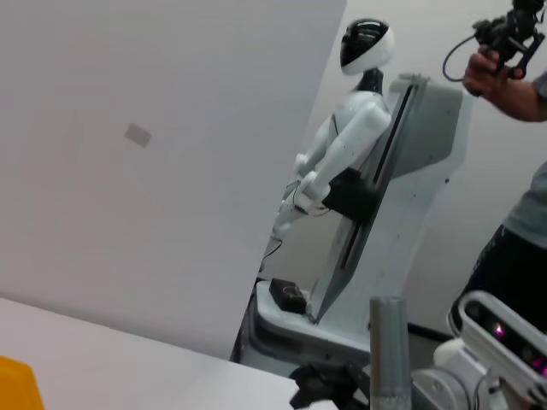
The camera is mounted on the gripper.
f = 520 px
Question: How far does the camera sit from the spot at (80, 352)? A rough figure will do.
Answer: 64 centimeters

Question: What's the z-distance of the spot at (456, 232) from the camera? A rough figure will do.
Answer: 263 centimeters

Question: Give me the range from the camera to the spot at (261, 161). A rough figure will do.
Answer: 68 centimeters

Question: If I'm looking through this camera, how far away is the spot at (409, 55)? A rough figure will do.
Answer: 238 centimeters

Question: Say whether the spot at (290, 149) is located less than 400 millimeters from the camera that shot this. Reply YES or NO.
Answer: NO

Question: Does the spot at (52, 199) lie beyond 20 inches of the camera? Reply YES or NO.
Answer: YES

